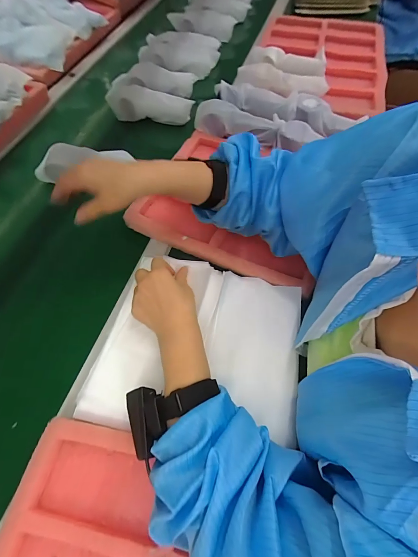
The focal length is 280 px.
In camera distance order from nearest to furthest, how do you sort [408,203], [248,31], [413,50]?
[408,203]
[248,31]
[413,50]

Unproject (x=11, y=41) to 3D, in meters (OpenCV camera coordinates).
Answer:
(-0.503, -0.603, 0.706)

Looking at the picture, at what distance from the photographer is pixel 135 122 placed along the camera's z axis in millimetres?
662

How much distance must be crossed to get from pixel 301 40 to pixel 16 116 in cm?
79.6

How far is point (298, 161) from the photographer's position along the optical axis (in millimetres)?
346

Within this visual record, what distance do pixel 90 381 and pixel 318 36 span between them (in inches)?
42.15

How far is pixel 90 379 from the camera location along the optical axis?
1.188 feet

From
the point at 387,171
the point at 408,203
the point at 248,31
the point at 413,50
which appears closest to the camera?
the point at 408,203

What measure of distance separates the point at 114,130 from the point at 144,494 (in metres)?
0.721

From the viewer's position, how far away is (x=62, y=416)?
34.8 cm

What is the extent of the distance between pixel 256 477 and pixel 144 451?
0.118 m

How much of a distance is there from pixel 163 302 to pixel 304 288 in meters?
0.208

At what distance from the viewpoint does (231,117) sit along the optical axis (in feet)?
1.758

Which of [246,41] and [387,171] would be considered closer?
[387,171]

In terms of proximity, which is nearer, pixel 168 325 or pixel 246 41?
pixel 168 325

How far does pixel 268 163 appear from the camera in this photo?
37.1 centimetres

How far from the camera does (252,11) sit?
931 mm

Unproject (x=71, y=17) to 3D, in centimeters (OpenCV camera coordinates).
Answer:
(-36.6, -69.7, 74.3)

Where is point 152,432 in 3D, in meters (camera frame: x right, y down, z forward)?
(-0.059, 0.160, 0.289)

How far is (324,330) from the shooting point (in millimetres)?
294

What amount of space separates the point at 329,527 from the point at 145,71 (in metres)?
0.829

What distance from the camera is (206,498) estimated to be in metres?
0.225

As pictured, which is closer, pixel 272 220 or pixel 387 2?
pixel 272 220
